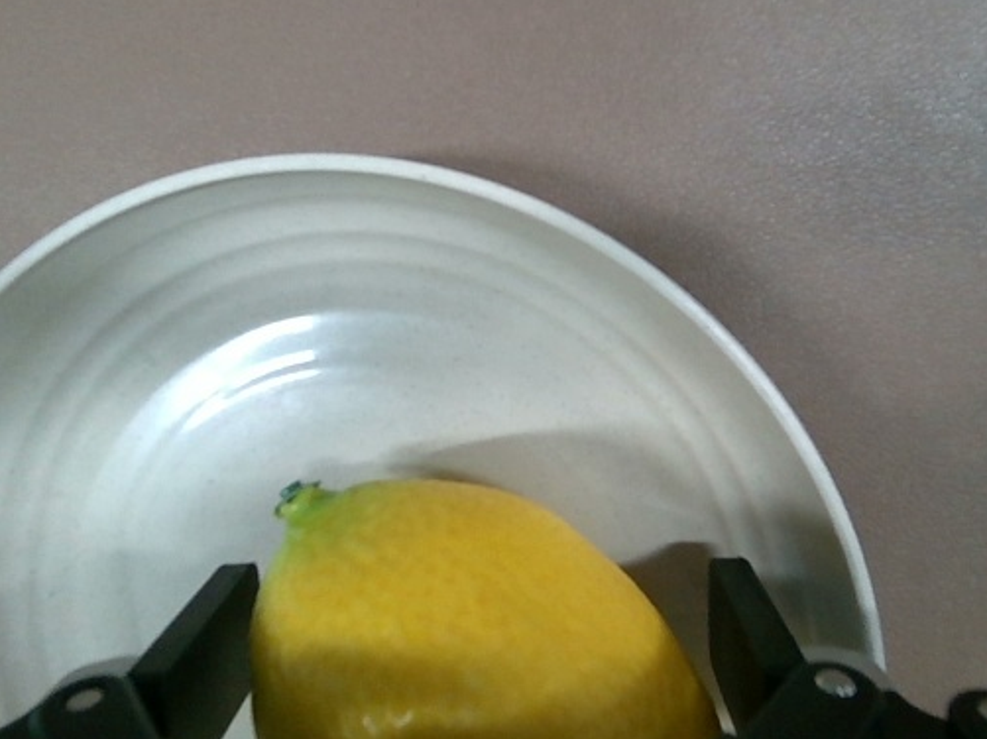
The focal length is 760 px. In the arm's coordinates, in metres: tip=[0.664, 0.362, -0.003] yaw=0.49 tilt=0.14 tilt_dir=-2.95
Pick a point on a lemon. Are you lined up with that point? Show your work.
Lemon: pixel (474, 655)
Going straight down, the gripper lands at: (487, 570)
Error right in the image ≈ 0.010 m
Error up in the image ≈ 0.014 m, ignoring height (the point only appears below the landing spot because of the viewpoint)
Image right, in the arm's axes = (cos(yaw), sin(yaw)) = (cos(0.49), sin(0.49)) = (0.882, 0.471)
Image up, in the arm's axes = (-sin(yaw), cos(yaw)) = (-0.471, 0.882)
Move = error right * image right + error up * image up = 0.010 * (0.882, 0.471) + 0.014 * (-0.471, 0.882) = (0.002, 0.017) m
Goal = tip + move = (0.664, 0.362) + (0.002, 0.017) = (0.666, 0.379) m
Length of the move = sqrt(0.002^2 + 0.017^2) = 0.017 m
Lined up (within 0.02 m)? 0.017 < 0.02, so yes
